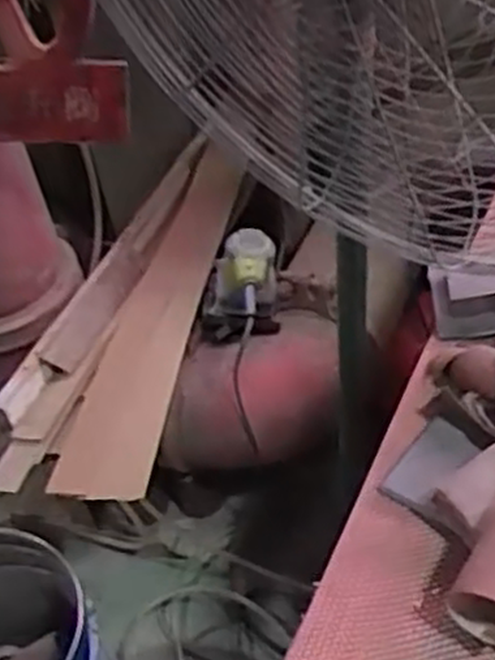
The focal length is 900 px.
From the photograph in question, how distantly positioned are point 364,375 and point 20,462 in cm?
50.1

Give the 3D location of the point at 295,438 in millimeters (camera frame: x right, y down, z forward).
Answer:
(75, 172, 1412)

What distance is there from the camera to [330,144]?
2.982 ft

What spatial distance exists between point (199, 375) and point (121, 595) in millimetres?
447

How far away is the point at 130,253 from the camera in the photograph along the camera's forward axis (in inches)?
55.99

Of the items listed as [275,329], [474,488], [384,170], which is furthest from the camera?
[275,329]

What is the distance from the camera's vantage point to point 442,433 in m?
0.79

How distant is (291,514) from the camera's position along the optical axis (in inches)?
61.63

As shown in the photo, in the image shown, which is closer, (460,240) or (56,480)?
(460,240)

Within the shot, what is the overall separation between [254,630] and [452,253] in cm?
76.4

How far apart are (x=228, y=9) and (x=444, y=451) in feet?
1.44

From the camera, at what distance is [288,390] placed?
4.542 ft

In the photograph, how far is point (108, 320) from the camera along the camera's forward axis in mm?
1327

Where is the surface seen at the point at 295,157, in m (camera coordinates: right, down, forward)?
(0.051, -0.176, 0.959)

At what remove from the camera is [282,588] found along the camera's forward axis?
1417 mm

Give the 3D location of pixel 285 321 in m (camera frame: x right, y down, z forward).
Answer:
(0.060, -0.011, 1.380)

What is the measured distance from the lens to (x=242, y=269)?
126.3cm

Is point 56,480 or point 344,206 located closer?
point 344,206

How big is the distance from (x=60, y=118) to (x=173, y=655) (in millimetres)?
825

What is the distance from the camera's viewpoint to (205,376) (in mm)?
1342

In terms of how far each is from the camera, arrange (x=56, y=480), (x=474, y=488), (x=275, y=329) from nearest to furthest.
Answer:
(x=474, y=488)
(x=56, y=480)
(x=275, y=329)

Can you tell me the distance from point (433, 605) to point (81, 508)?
1006mm

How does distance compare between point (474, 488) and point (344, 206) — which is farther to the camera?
point (344, 206)
